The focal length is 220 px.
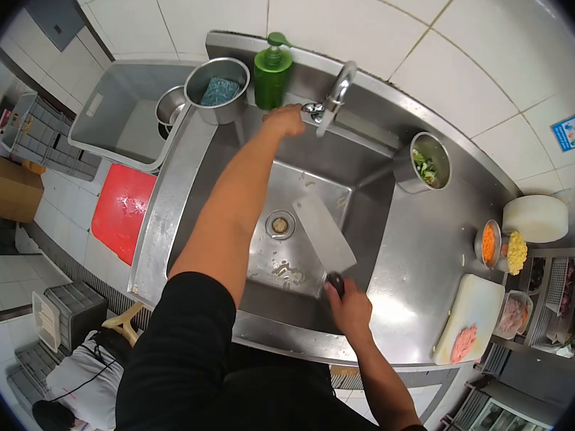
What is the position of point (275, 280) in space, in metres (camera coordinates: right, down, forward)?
(-0.048, 0.259, 0.856)

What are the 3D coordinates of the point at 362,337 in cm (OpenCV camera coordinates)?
(14.4, 23.4, 36.0)

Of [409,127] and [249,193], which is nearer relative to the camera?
[249,193]

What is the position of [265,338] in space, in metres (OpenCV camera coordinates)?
(-0.056, 0.309, 0.490)

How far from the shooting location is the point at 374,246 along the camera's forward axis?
22.20 inches

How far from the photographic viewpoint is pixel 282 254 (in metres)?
0.882

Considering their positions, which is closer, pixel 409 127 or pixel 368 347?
pixel 368 347

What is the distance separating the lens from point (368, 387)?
0.317m

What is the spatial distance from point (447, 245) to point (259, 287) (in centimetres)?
70.5

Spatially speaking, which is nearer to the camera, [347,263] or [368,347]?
[368,347]

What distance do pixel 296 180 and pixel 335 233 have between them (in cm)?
47.4

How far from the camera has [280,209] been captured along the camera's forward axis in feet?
2.948

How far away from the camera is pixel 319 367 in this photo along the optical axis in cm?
51.7

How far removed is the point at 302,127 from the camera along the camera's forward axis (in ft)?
1.496

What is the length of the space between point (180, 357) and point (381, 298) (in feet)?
1.726

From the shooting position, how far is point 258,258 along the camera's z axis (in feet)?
2.823

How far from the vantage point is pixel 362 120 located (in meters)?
0.543

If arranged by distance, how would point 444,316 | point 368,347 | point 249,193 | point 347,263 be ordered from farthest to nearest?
point 444,316, point 347,263, point 368,347, point 249,193

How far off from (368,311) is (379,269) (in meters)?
0.158

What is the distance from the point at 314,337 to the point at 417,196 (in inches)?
19.38

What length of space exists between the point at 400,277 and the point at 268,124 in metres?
0.509

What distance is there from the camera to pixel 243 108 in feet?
1.792

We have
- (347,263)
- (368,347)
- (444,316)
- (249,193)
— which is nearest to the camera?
(249,193)
